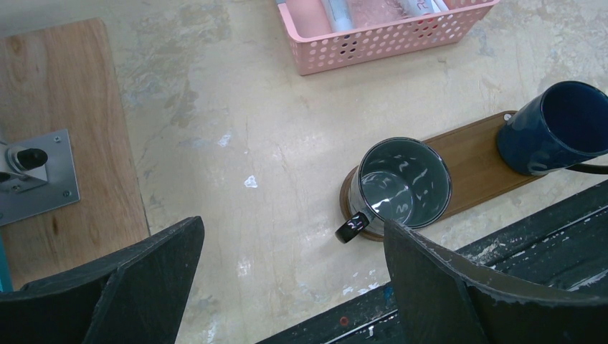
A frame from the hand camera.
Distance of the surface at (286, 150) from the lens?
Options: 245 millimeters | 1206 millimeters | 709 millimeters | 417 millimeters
417 millimeters
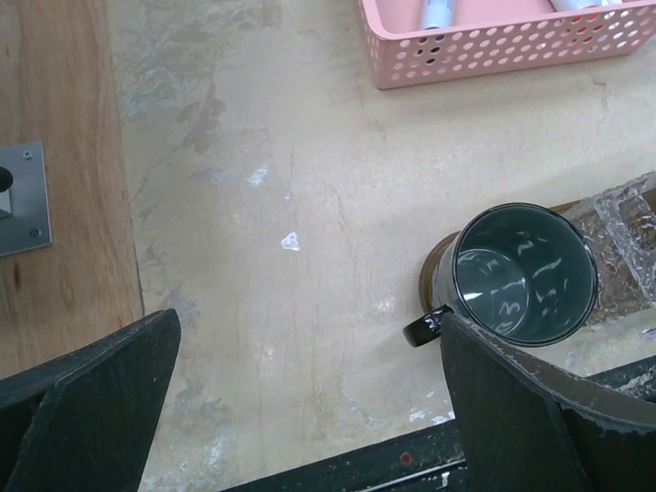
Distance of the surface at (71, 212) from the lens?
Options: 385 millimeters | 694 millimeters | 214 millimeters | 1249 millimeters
385 millimeters
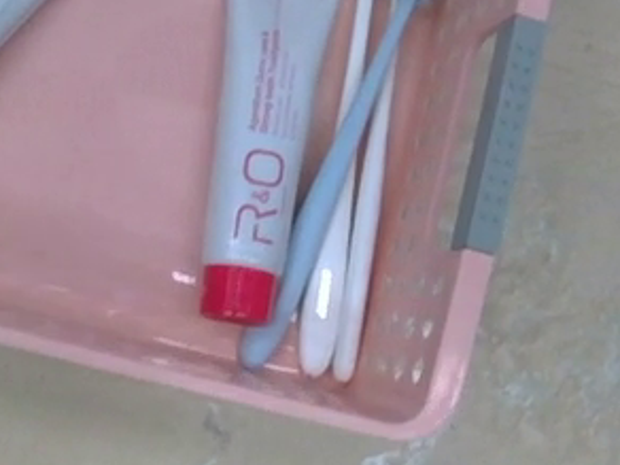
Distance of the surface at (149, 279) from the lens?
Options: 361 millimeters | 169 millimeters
361 millimeters
